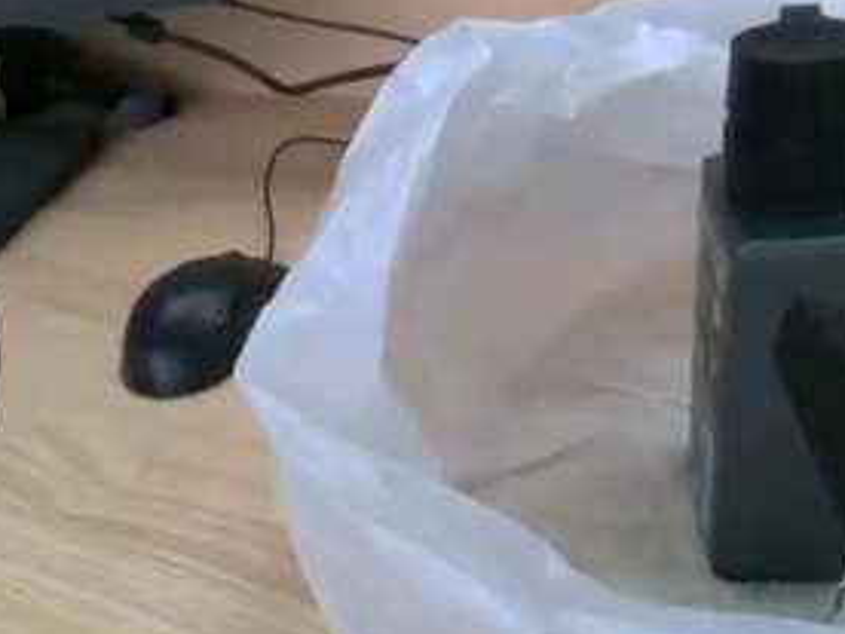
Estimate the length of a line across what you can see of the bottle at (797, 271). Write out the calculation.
Real size ~ 14.4 cm
Opposite edges: (782, 579), (811, 7)
Apparent size = sqrt((811 - 782)**2 + (579 - 7)**2) = 573 px
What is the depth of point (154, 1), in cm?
50.6
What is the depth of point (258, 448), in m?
0.356
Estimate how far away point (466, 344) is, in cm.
34.0
